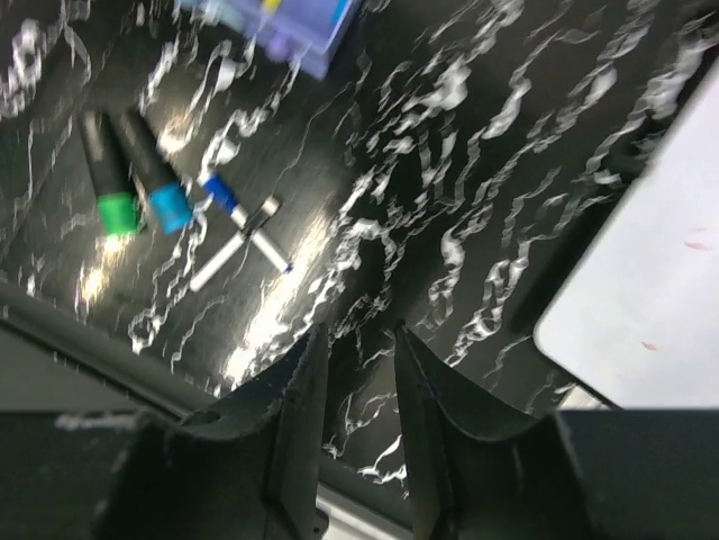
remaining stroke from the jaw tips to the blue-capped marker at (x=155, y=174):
22cm
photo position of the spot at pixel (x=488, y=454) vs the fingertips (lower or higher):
lower
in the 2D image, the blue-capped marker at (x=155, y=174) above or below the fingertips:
above
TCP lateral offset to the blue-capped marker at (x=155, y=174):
17cm to the left
